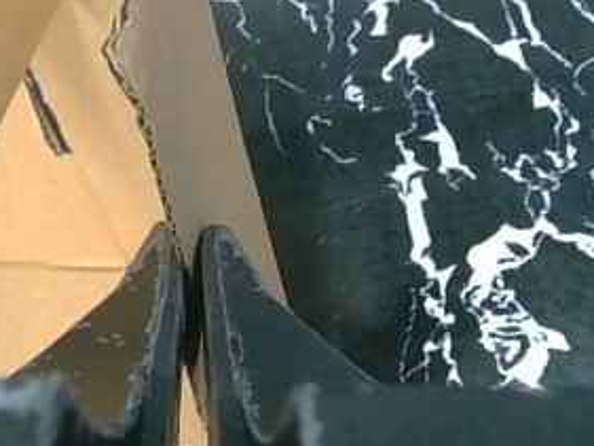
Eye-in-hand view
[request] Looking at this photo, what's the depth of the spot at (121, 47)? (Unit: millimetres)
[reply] 113
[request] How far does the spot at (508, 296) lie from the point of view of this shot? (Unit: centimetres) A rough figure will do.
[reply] 28
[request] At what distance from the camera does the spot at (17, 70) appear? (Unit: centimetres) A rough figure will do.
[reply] 16
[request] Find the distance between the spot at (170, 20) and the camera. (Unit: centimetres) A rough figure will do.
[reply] 14
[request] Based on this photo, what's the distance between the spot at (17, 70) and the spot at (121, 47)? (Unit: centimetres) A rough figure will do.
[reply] 6
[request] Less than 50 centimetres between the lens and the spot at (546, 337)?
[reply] Yep.
